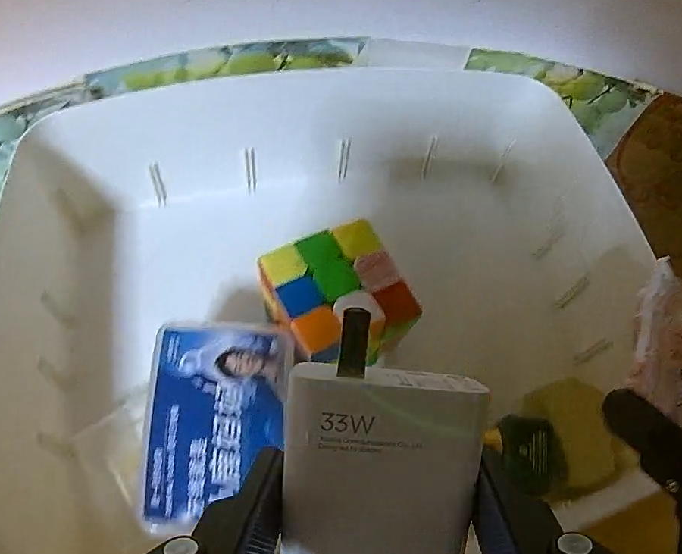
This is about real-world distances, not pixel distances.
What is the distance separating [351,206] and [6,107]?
0.225 m

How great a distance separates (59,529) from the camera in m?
0.159

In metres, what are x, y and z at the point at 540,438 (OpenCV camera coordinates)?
(0.091, 0.072, 0.188)

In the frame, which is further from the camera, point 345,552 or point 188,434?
point 188,434

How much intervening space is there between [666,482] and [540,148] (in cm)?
22.0

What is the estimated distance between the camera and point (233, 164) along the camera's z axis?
0.899 ft

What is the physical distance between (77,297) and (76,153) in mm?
83

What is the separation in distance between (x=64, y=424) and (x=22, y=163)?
136 millimetres

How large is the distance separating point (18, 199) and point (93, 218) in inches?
2.97

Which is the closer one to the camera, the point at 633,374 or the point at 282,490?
the point at 282,490

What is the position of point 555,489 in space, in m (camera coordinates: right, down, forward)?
(0.102, 0.100, 0.188)

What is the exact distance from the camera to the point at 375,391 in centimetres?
9.3

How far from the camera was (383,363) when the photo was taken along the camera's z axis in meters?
0.242

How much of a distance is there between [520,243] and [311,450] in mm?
246

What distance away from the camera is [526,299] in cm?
27.3

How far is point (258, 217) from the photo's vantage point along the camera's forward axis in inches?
11.21

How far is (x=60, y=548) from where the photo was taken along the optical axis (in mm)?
153

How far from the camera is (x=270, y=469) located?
96 millimetres

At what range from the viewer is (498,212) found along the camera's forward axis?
30.6 cm

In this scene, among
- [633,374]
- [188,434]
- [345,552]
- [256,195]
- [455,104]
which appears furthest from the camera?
[256,195]

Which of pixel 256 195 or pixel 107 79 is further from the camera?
pixel 256 195

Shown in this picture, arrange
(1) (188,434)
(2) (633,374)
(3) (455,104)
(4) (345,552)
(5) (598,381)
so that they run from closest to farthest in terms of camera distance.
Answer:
1. (4) (345,552)
2. (2) (633,374)
3. (1) (188,434)
4. (5) (598,381)
5. (3) (455,104)

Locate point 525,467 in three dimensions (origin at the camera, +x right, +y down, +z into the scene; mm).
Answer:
(81, 82, 181)
